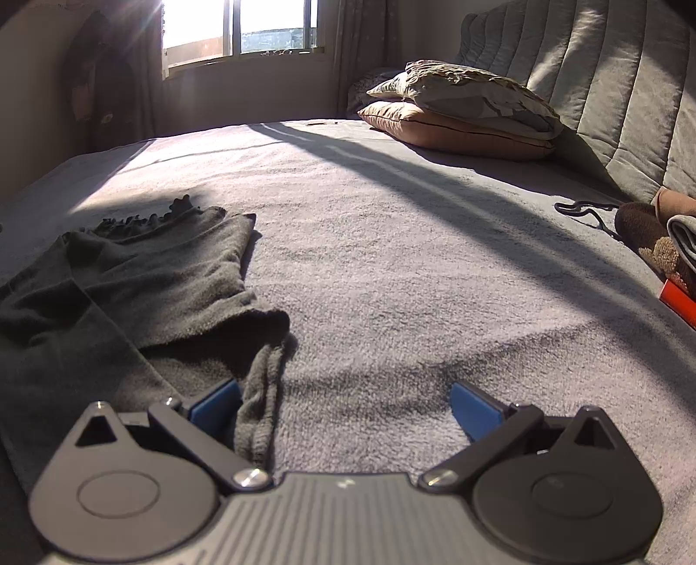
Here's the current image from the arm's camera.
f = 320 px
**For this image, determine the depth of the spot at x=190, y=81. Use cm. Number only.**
181.0

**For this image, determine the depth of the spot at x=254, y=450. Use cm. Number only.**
11.2

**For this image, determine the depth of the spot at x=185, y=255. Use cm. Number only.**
24.9

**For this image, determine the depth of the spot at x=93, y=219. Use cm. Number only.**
36.3

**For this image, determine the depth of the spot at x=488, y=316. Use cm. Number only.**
18.8

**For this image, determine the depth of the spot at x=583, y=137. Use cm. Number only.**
54.4

